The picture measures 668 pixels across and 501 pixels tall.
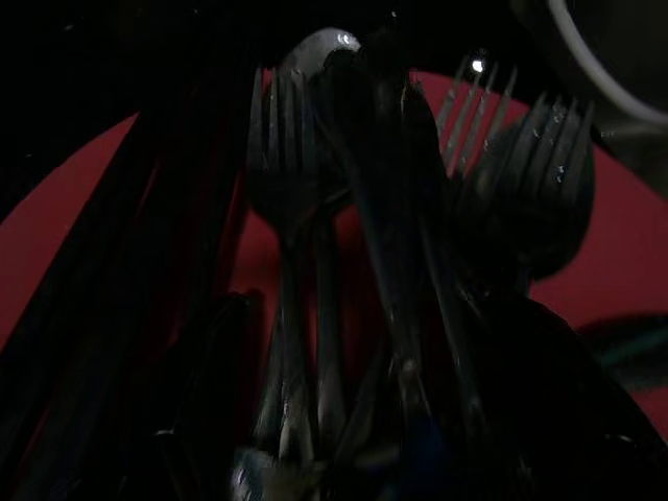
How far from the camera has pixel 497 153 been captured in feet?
0.444

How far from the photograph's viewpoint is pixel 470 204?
0.128m

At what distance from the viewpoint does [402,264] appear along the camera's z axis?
0.297 feet

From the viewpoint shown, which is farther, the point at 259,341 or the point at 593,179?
the point at 593,179

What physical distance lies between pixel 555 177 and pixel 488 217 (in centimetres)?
2.7

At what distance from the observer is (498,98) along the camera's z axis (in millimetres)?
145

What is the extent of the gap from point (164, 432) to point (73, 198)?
0.272 feet

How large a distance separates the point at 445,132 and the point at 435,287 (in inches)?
2.88

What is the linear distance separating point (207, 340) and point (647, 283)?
0.408 ft

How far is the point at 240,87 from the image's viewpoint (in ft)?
0.458

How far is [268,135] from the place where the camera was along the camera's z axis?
121mm

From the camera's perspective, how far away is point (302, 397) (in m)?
0.092

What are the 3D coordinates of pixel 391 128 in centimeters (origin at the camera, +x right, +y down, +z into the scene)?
(1.4, -2.9, 10.5)

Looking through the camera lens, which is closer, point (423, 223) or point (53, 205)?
point (423, 223)

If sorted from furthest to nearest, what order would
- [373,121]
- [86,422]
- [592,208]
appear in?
[592,208] > [373,121] > [86,422]

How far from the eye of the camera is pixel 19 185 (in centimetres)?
14.6

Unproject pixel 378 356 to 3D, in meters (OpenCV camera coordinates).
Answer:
(0.009, 0.023, 0.092)

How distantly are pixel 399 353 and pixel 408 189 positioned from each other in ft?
0.122

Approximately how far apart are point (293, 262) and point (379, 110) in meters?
0.044

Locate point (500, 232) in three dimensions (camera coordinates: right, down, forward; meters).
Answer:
(0.048, -0.005, 0.125)

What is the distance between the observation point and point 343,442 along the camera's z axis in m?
0.085

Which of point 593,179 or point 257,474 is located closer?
point 257,474

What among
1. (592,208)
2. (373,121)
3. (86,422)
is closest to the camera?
(86,422)
